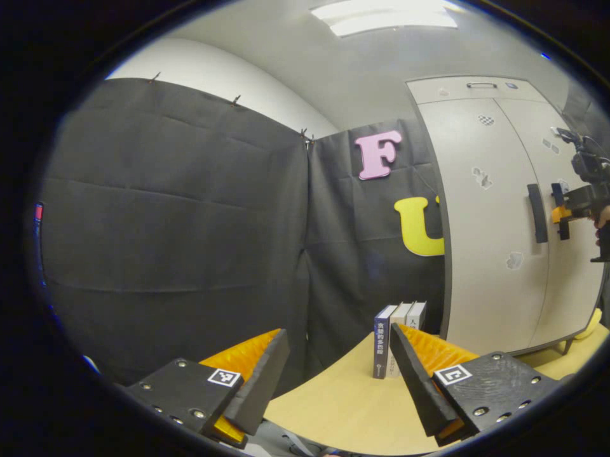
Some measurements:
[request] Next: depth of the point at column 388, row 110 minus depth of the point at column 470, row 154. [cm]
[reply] 164.4
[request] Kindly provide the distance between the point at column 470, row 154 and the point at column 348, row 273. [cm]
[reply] 85.0
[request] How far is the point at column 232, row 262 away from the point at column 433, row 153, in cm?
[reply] 78.9
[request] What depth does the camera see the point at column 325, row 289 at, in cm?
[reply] 106.9
